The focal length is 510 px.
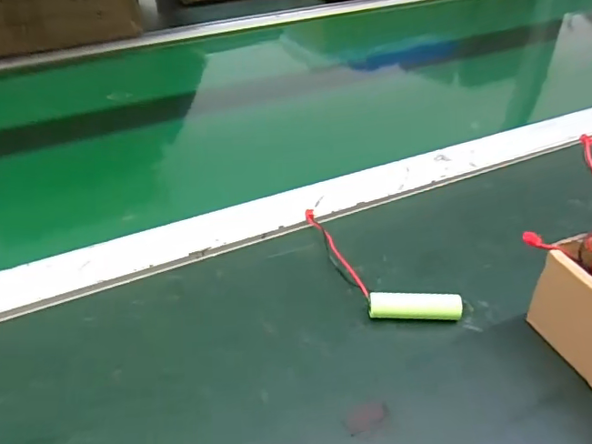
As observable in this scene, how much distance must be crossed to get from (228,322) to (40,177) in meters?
0.604

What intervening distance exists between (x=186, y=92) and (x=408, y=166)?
50.1 cm

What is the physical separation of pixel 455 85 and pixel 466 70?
0.035 meters

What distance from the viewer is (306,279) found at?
0.321 m

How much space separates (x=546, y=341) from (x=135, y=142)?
70.8 centimetres

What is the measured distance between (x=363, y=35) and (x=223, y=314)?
746 mm

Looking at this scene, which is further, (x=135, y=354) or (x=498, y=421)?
(x=135, y=354)

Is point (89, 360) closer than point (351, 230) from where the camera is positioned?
Yes

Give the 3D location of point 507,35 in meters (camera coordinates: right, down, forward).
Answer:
(0.413, -0.363, 1.007)

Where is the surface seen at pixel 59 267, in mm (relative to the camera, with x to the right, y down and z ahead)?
(-155, 30, 328)

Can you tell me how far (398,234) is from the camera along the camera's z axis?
357 mm

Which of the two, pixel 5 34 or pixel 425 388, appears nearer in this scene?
pixel 425 388

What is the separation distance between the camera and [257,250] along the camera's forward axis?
1.123ft

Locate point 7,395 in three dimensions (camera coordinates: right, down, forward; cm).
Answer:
(-15.0, 9.0, 25.9)

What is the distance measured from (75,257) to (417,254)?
22.9 cm

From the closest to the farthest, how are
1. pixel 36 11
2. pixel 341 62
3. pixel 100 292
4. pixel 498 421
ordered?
pixel 498 421 < pixel 100 292 < pixel 36 11 < pixel 341 62

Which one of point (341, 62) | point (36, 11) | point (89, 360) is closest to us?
point (89, 360)

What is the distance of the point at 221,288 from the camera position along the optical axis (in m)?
0.313

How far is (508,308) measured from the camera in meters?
0.298

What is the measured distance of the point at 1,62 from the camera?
0.673 metres

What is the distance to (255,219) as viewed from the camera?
36.2 cm

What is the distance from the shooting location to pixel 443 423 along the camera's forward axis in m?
0.246

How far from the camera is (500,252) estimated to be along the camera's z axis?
1.111 ft
